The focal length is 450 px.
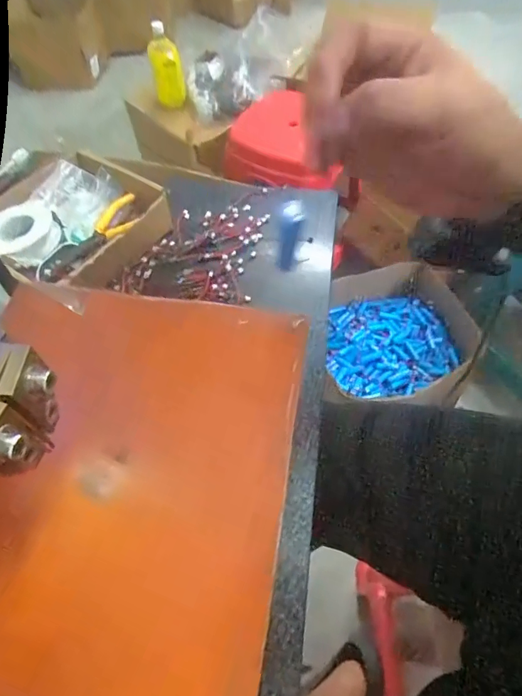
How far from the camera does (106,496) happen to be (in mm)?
231

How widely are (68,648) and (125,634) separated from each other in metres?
0.024

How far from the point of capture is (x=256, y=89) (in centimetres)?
120.5

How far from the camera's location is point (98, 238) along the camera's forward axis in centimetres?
44.6

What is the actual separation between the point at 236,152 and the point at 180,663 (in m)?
1.022

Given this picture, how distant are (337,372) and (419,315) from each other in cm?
25.1

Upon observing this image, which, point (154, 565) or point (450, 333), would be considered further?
point (450, 333)

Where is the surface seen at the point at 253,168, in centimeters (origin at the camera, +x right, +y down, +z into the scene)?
(-1.8, -42.0, 104.8)

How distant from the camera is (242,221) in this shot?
1.632ft

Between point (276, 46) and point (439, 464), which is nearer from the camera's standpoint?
point (439, 464)

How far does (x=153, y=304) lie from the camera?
0.972ft

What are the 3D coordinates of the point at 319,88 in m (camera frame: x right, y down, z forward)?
(0.027, -0.122, 0.210)

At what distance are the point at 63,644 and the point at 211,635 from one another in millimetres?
67

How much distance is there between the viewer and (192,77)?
1.263m

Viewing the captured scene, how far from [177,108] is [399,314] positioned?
76.5cm

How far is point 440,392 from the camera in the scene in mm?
874

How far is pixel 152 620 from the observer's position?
0.712 feet

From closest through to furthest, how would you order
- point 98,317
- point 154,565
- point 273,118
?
point 154,565 → point 98,317 → point 273,118

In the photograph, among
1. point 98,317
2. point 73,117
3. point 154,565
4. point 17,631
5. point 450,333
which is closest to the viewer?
point 17,631

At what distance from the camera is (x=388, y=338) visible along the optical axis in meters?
1.006

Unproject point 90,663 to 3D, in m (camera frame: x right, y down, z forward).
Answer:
(-0.075, 0.139, 0.197)

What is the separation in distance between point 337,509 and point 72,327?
0.335 m
